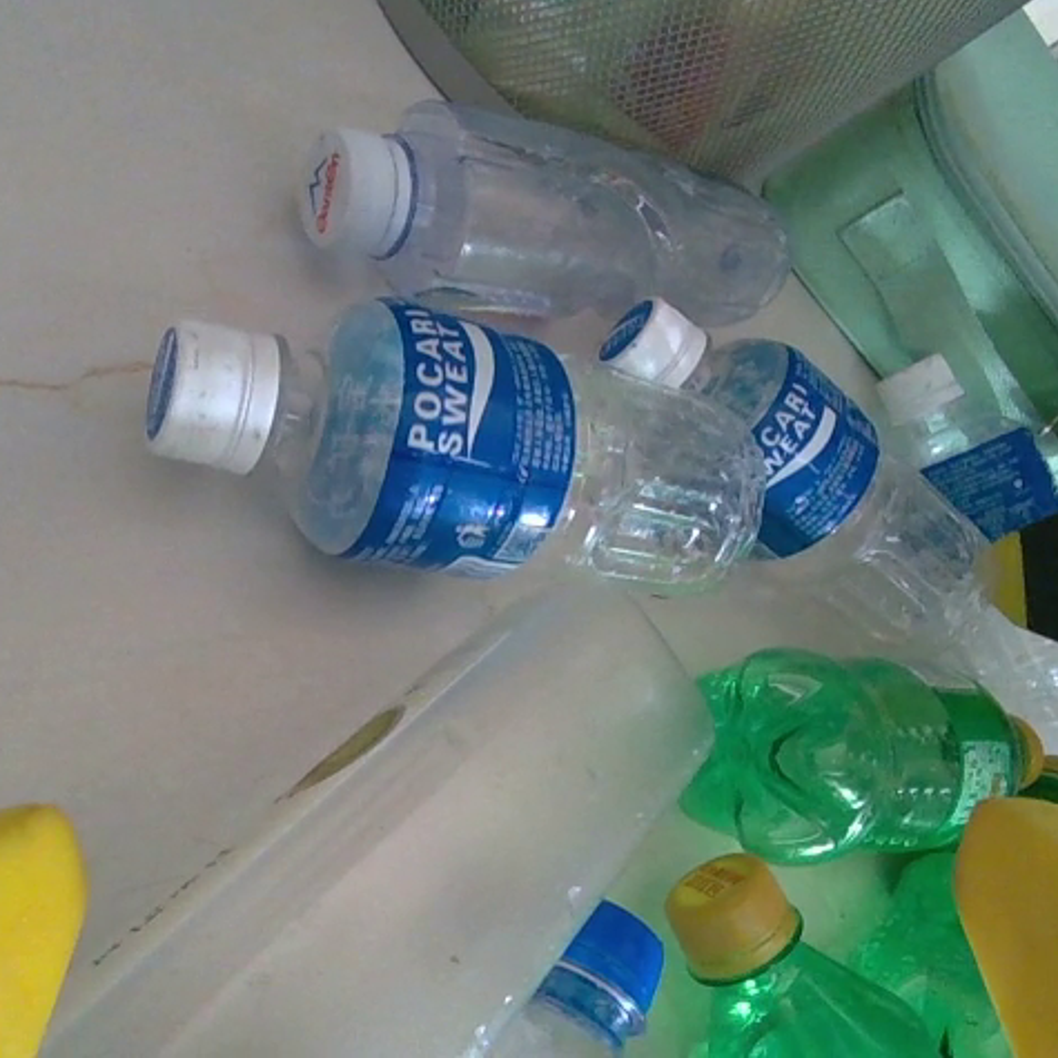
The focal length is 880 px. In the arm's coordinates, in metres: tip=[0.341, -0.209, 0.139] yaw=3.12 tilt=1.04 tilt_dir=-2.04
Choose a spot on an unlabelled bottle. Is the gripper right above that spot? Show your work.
Unlabelled bottle: at (546, 212)
Spot straight below the gripper: (270, 879)
Gap right in the image ≈ 0.065 m
Gap up in the image ≈ 0.184 m
Image right, in the arm's axes = (cos(yaw), sin(yaw)) = (cos(3.12), sin(3.12)) = (-1.000, 0.022)
Image up, in the arm's axes = (-sin(yaw), cos(yaw)) = (-0.022, -1.000)
Move = gap right · image right + gap up · image up = 0.065 · (-1.000, 0.022) + 0.184 · (-0.022, -1.000) = (-0.069, -0.183) m
Goal = tip + move = (0.341, -0.209) + (-0.069, -0.183) = (0.272, -0.392) m
Length of the move = √((-0.069)² + (-0.183)²) = 0.196 m
Lined up (within 0.02 m)? 0.196 ≥ 0.02, so no
